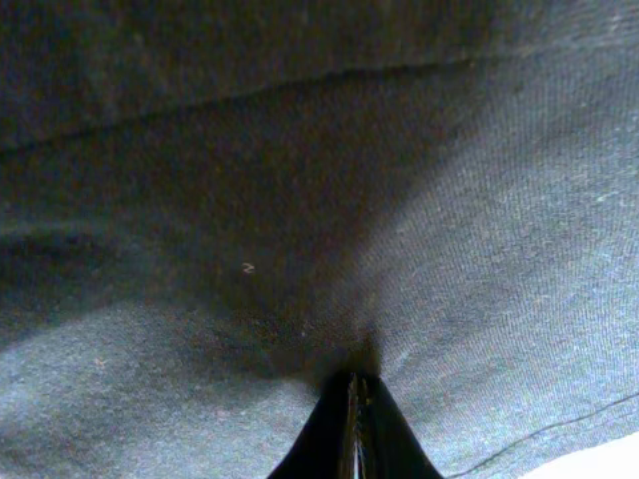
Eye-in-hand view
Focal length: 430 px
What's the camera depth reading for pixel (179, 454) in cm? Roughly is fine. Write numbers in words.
Eleven centimetres
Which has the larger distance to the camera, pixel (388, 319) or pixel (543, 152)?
Pixel (388, 319)
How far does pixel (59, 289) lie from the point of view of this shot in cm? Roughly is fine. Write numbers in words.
Seven centimetres
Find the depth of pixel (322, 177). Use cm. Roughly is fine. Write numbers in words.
Seven centimetres
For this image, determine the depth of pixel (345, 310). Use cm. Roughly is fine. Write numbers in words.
Eight centimetres
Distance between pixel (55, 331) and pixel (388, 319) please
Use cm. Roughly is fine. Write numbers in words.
Six centimetres
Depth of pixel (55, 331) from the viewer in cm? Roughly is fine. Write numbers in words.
Eight centimetres
